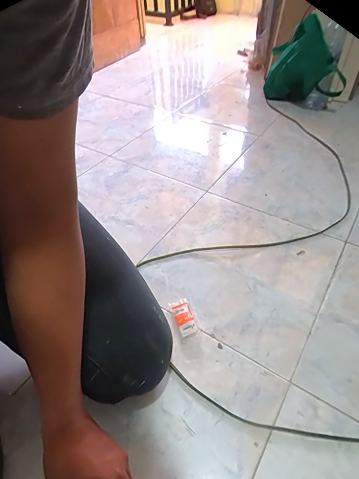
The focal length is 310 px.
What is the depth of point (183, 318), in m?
0.605
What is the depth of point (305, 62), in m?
1.150
